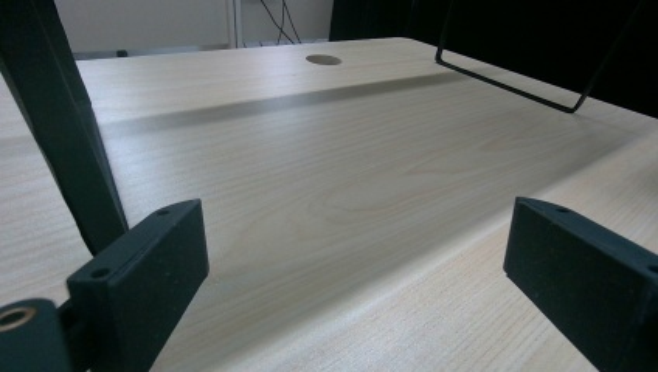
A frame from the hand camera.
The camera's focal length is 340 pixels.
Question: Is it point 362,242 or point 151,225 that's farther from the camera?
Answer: point 362,242

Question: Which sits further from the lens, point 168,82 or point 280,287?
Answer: point 168,82

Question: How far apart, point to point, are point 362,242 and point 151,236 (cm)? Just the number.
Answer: 13.5

